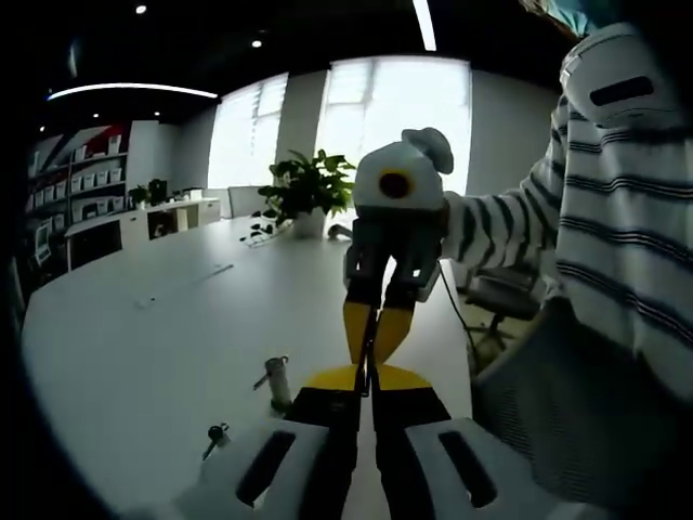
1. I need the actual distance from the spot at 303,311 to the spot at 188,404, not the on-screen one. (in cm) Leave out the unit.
25.9
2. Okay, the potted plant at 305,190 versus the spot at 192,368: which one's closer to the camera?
spot at 192,368
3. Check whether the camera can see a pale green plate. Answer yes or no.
no
